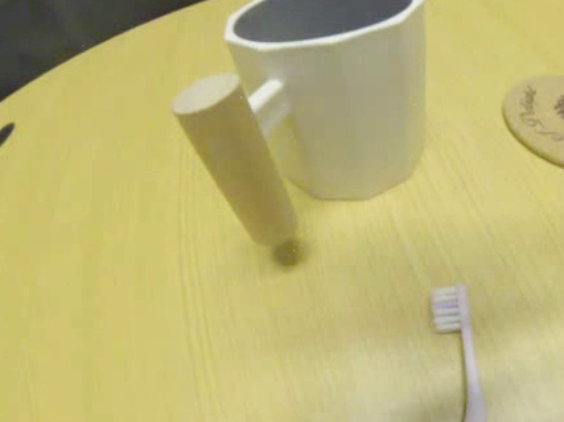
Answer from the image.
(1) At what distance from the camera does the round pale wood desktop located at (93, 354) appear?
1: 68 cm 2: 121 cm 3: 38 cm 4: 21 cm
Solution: 4
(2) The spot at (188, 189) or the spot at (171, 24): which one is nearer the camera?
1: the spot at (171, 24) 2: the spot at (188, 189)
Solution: 2
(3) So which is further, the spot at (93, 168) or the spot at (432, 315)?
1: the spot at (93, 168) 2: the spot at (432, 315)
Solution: 1
